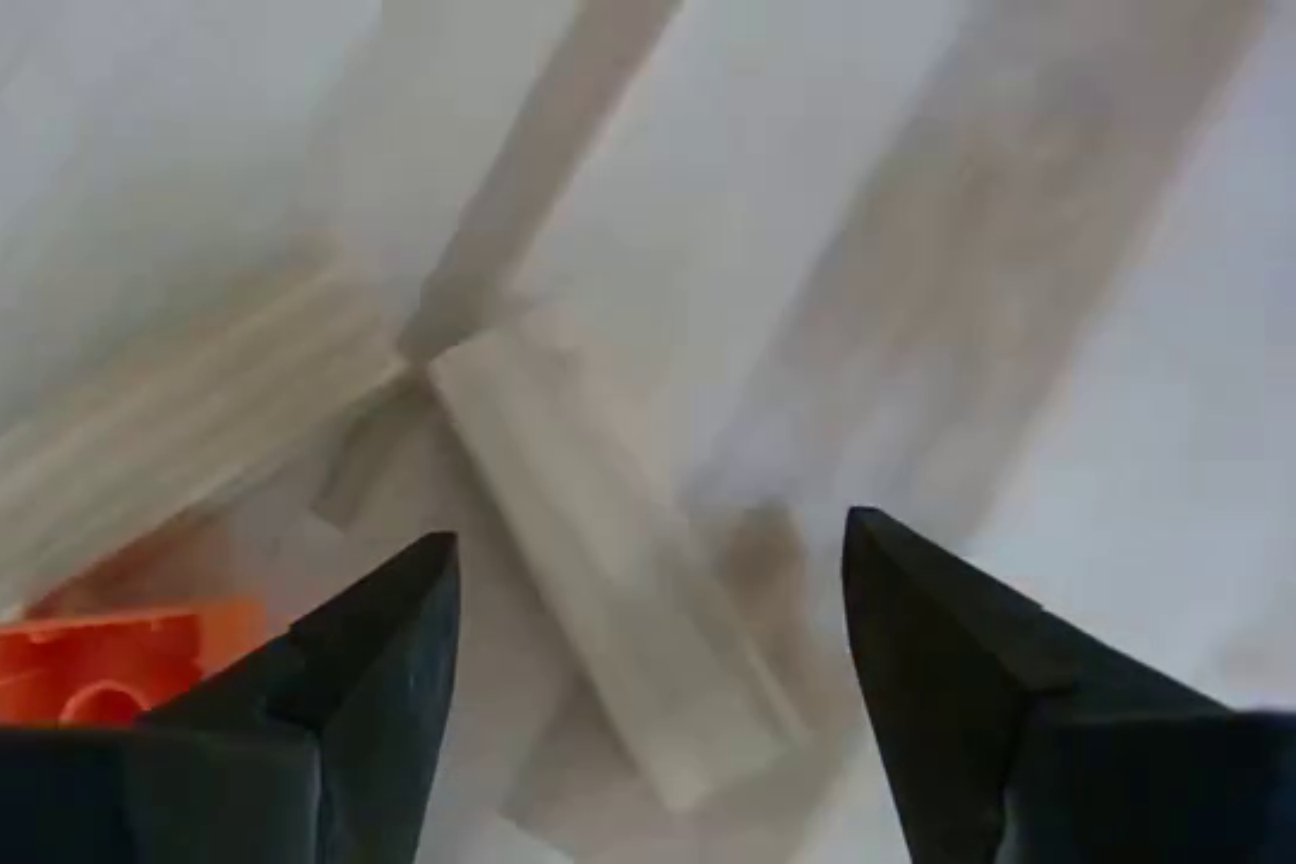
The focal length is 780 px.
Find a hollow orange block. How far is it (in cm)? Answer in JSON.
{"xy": [80, 670], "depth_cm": 10.3}
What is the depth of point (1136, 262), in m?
0.128
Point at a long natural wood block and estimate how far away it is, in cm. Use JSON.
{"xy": [190, 418], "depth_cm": 10.9}
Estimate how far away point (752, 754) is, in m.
0.108
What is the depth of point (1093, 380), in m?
0.127
